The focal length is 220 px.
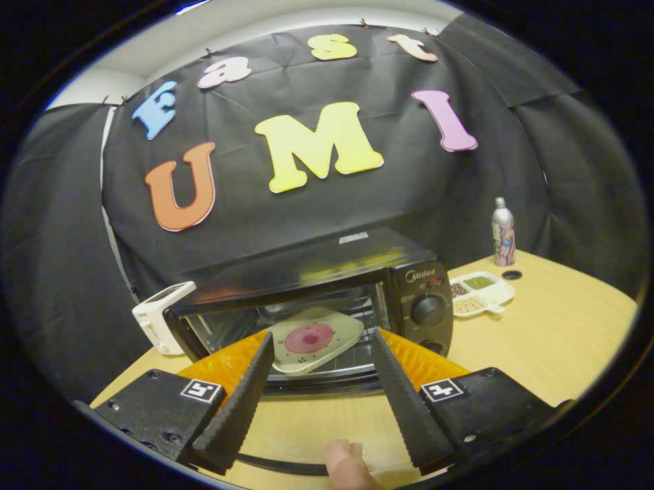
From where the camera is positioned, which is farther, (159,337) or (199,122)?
(199,122)

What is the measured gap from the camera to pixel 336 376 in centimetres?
26.5

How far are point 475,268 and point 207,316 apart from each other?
690 millimetres

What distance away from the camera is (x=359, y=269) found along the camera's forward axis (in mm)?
241

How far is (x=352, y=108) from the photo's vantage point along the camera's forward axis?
2.080ft

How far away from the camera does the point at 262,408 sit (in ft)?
0.789

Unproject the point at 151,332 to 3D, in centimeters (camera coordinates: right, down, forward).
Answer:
(-42.9, 24.2, 36.5)

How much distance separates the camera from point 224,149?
24.33 inches

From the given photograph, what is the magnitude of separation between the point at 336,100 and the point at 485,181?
66.5cm

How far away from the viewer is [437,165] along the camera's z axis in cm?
65.5

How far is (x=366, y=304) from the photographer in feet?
1.418

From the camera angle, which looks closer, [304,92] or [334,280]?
[334,280]

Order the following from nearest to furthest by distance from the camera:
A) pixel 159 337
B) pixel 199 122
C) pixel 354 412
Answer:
pixel 354 412 → pixel 159 337 → pixel 199 122

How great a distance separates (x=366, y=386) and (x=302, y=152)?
0.708m

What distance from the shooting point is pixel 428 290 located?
213 millimetres

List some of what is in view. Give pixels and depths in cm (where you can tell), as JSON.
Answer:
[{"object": "small dark cap", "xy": [511, 274]}, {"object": "pale square plate", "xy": [315, 344], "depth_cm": 31.6}, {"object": "slim bottle", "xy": [502, 233], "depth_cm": 46.7}, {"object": "wooden worktop", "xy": [537, 339]}]

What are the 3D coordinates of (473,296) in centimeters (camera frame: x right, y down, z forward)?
(32.9, 12.7, 39.7)

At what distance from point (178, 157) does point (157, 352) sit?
0.744m
